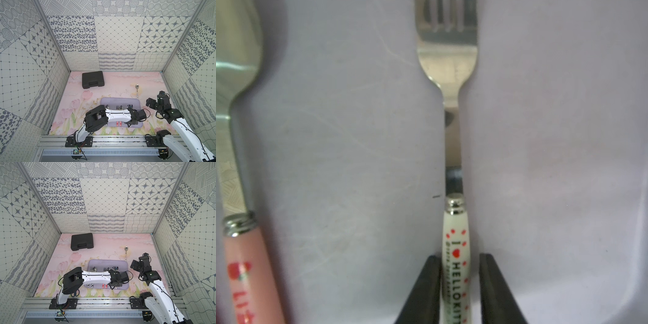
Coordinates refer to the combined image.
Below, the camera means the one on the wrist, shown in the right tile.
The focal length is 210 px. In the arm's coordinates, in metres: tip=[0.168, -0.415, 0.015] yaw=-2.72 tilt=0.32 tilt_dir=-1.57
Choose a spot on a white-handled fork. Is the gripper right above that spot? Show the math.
White-handled fork: pixel (453, 149)
Going straight down, the gripper lands at: (460, 267)
Offset right in the image ~ -0.003 m
Offset up in the image ~ 0.053 m
Image right, in the arm's axes = (cos(yaw), sin(yaw)) = (cos(-2.72), sin(-2.72)) = (-0.912, -0.409)
Image up, in the arm's axes = (-sin(yaw), cos(yaw)) = (0.409, -0.912)
Move = offset right * image right + offset up * image up = -0.003 * (-0.912, -0.409) + 0.053 * (0.409, -0.912) = (0.024, -0.047) m
New position = tip + move = (0.168, -0.415) + (0.024, -0.047) = (0.192, -0.462) m
Length of the move = sqrt(0.024**2 + (-0.047)**2) = 0.053 m
Lined up (within 0.02 m)? 0.053 >= 0.02, so no
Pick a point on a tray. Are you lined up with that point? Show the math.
Tray: pixel (567, 131)
Going straight down, the gripper lands at: (460, 267)
Offset right in the image ~ 0.047 m
Offset up in the image ~ 0.059 m
Image right, in the arm's axes = (cos(yaw), sin(yaw)) = (cos(-2.72), sin(-2.72)) = (-0.912, -0.409)
Image up, in the arm's axes = (-sin(yaw), cos(yaw)) = (0.409, -0.912)
Move = offset right * image right + offset up * image up = 0.047 * (-0.912, -0.409) + 0.059 * (0.409, -0.912) = (-0.019, -0.073) m
New position = tip + move = (0.168, -0.415) + (-0.019, -0.073) = (0.149, -0.488) m
Length of the move = sqrt((-0.019)**2 + (-0.073)**2) = 0.075 m
Lined up (within 0.02 m)? 0.075 >= 0.02, so no
